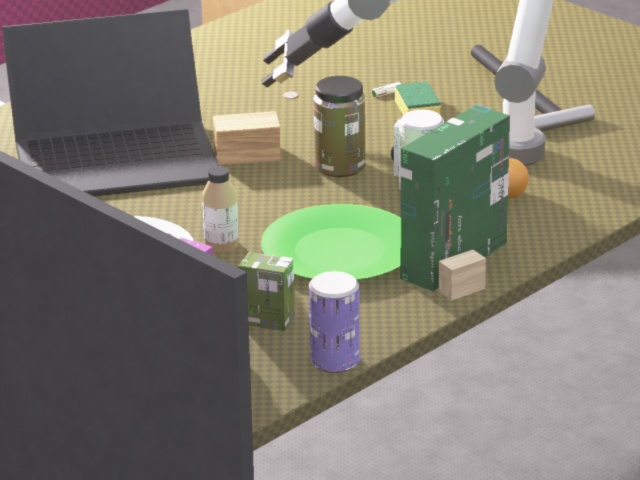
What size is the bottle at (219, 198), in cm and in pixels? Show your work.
Real size ~ 12.8 cm
Edges: (218, 166), (221, 252)
Size in pixels = sqrt((221 - 218)**2 + (252 - 166)**2) = 86 px
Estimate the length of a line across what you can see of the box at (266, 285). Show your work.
Real size ~ 10.2 cm
Edges: (266, 255), (268, 328)
Size in pixels = sqrt((268 - 266)**2 + (328 - 255)**2) = 73 px
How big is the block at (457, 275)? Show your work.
Real size ~ 6.7 cm
Edges: (439, 282), (485, 267)
Size in pixels = sqrt((485 - 439)**2 + (282 - 267)**2) = 48 px
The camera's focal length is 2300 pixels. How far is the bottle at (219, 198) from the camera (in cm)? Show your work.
Depth = focal length * real size / size in pixels = 2300 * 12.8 / 86 = 342.3 cm
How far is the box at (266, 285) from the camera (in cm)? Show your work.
Depth = focal length * real size / size in pixels = 2300 * 10.2 / 73 = 321.4 cm
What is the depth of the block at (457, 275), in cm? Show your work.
Depth = focal length * real size / size in pixels = 2300 * 6.7 / 48 = 321.0 cm
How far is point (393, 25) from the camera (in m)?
4.055
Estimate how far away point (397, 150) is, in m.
3.523
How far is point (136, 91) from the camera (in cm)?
368.7
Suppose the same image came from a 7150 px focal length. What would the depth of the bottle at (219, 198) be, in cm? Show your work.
Depth = focal length * real size / size in pixels = 7150 * 12.8 / 86 = 1064.2 cm
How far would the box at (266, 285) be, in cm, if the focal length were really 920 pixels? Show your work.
Depth = focal length * real size / size in pixels = 920 * 10.2 / 73 = 128.5 cm
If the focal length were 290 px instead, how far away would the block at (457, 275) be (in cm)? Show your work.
Depth = focal length * real size / size in pixels = 290 * 6.7 / 48 = 40.5 cm
